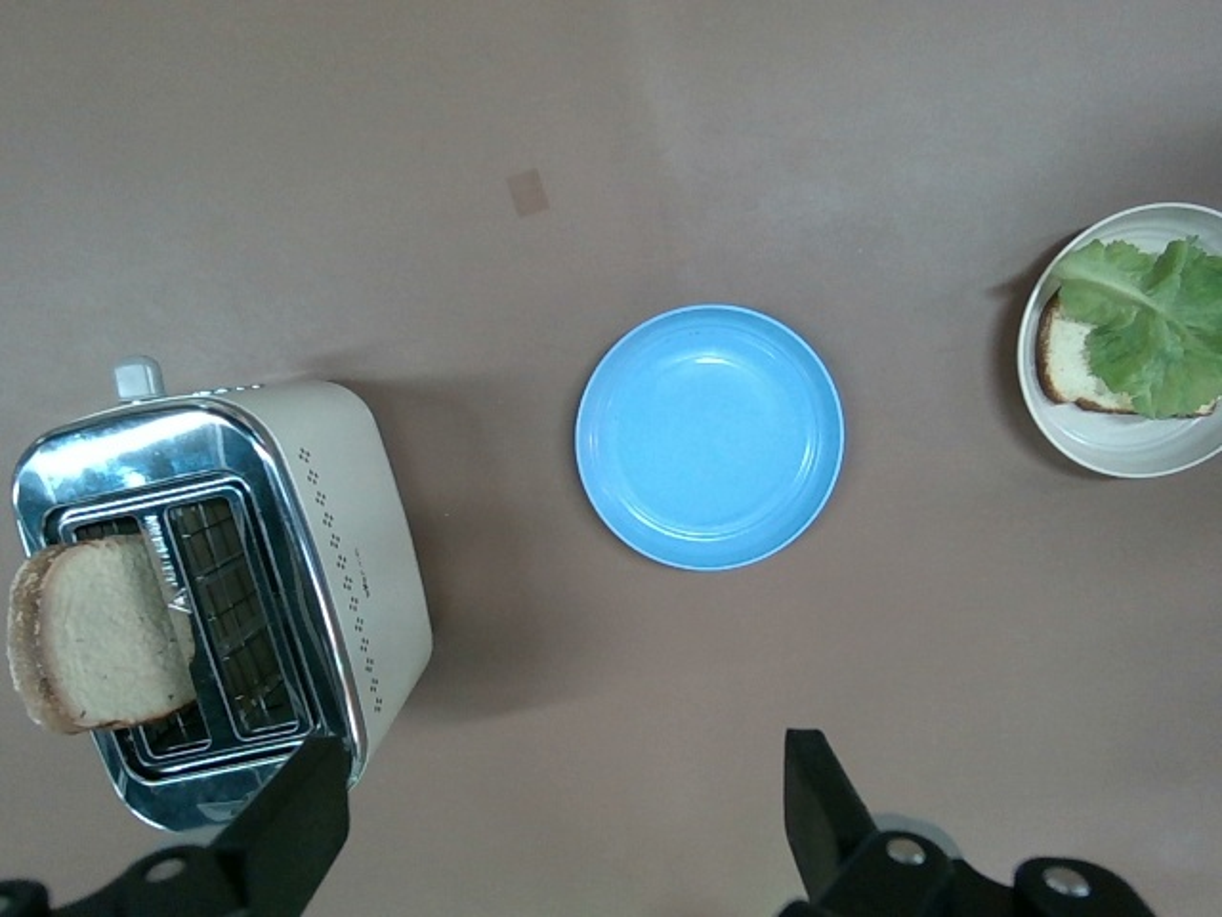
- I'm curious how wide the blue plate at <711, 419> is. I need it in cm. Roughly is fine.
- About 20 cm
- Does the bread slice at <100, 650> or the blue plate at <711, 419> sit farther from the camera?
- The blue plate
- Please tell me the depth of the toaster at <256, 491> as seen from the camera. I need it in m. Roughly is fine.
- About 0.39 m
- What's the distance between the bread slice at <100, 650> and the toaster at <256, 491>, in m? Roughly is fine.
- About 0.11 m
